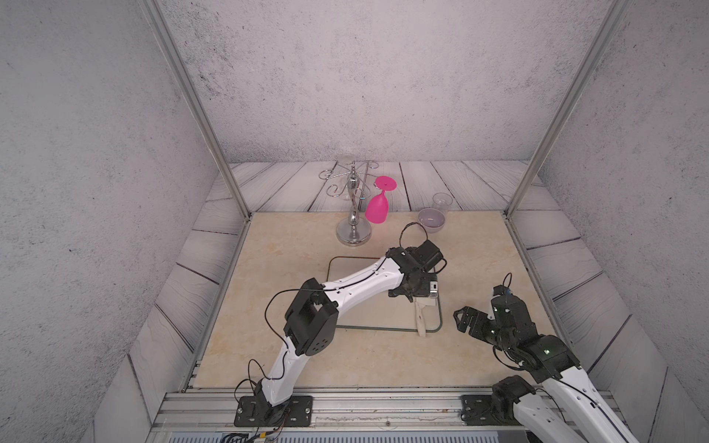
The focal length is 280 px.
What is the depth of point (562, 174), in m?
0.951
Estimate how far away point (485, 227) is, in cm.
118.9
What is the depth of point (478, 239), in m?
1.144
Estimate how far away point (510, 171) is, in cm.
111.4
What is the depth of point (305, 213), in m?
1.252
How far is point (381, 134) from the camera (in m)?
0.998
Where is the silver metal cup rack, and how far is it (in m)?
(355, 230), 1.152 m
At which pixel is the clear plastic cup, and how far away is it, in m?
(443, 201), 1.217 m
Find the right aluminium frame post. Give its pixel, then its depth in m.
(576, 100), 0.877 m
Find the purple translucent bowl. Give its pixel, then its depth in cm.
(430, 220), 116.7 cm
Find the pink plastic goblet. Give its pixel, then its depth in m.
(377, 211), 1.035 m
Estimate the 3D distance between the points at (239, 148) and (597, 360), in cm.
135.1
